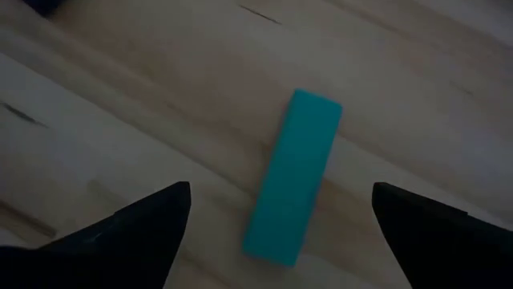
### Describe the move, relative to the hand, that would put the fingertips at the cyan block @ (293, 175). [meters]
0.005 metres right; 0.003 metres up; 0.008 metres forward

